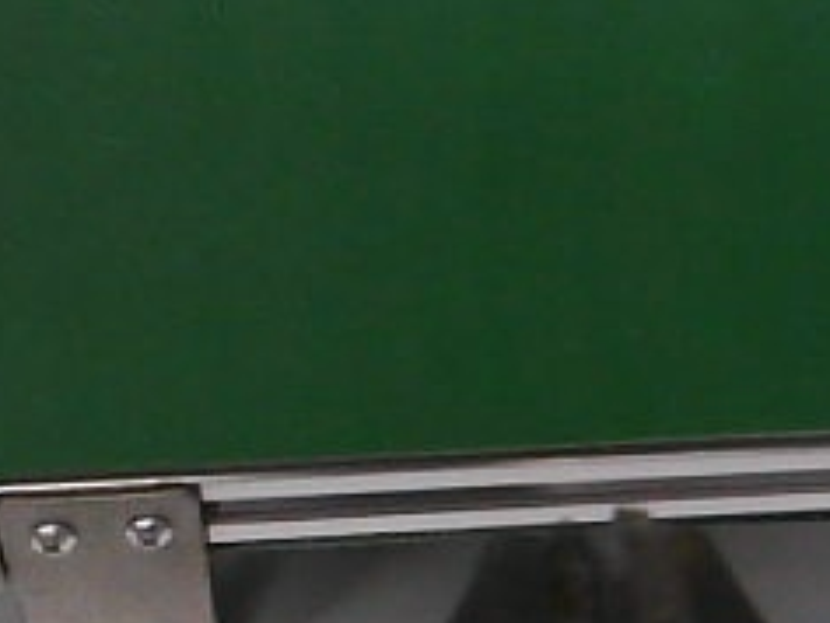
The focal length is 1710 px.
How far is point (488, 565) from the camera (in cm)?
11.2
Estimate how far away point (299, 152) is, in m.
0.343
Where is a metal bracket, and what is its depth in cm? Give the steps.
Pixel: (106, 558)
Edge pixels: (22, 605), (209, 579)
Span in the image = sqrt((209 - 22)^2 + (605 - 579)^2) = 189 px
True span ≈ 3.3 cm
Depth = focal length * true span / span in the image = 1710 * 3.3 / 189 = 29.9 cm
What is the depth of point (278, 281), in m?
0.320
